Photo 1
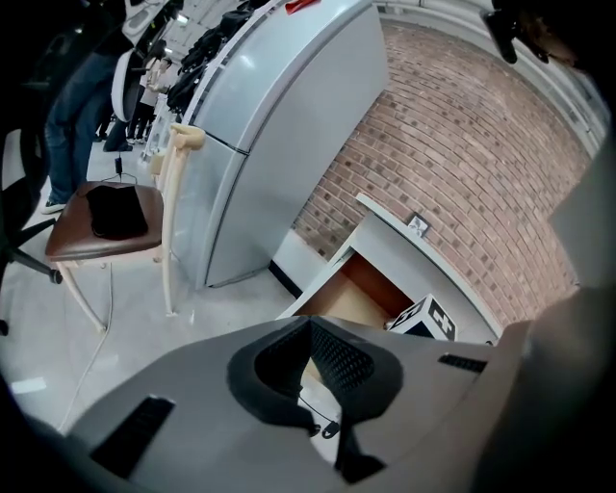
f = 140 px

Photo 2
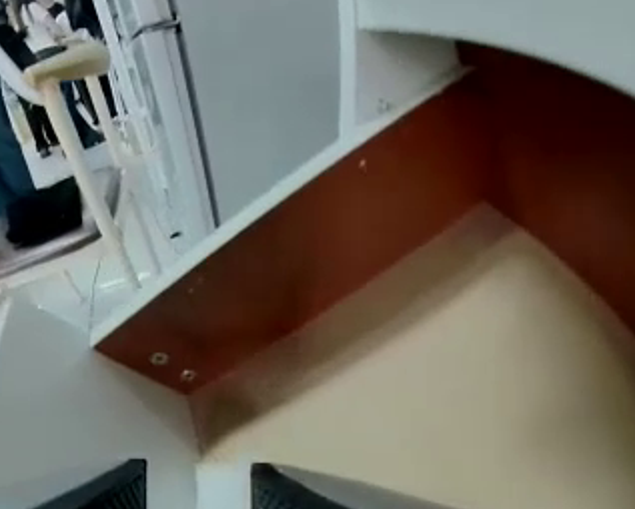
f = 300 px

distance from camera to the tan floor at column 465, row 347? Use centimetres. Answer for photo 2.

18.3

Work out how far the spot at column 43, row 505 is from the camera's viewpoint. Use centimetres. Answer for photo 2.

3.6

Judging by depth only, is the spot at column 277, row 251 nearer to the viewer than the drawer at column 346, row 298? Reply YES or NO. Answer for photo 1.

NO

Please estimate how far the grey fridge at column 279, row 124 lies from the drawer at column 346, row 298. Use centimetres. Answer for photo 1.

55.5

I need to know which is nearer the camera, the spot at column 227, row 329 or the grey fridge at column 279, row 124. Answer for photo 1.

grey fridge at column 279, row 124

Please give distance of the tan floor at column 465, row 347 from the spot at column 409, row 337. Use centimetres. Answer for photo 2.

3.4

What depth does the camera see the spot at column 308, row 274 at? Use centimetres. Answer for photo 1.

96.2

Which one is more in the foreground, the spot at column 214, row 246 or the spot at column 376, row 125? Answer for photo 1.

spot at column 214, row 246

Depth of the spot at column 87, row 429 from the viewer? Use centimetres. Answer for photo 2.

10.3

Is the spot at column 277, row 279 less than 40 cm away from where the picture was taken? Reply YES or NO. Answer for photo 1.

NO

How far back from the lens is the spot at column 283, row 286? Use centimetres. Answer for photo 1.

100.3

